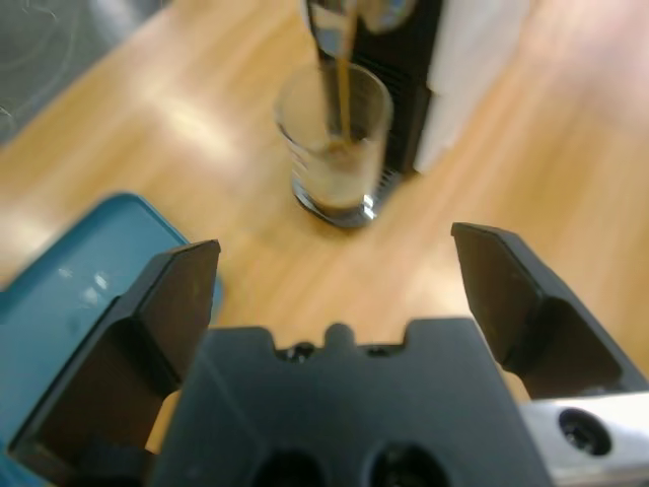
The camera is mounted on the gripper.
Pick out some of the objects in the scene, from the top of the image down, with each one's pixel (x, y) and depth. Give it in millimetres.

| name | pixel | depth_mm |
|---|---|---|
| black coffee machine | [394, 40] | 172 |
| clear glass cup | [337, 172] | 201 |
| blue tray | [49, 308] | 271 |

